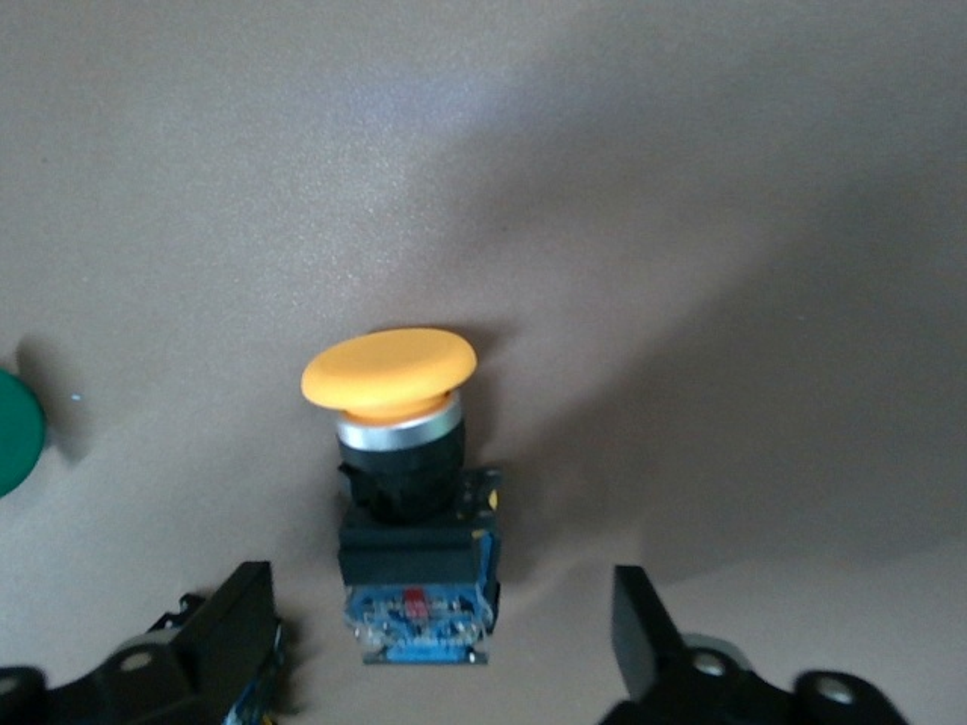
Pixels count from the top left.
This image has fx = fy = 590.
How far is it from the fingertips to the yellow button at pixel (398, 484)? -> 49 mm
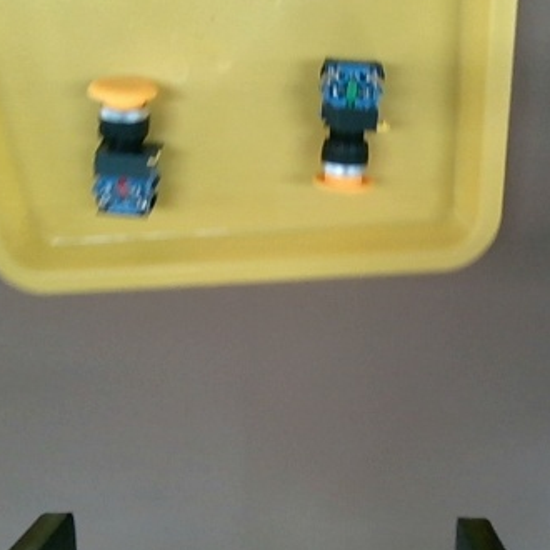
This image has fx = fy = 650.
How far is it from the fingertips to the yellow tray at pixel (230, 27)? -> 309 mm
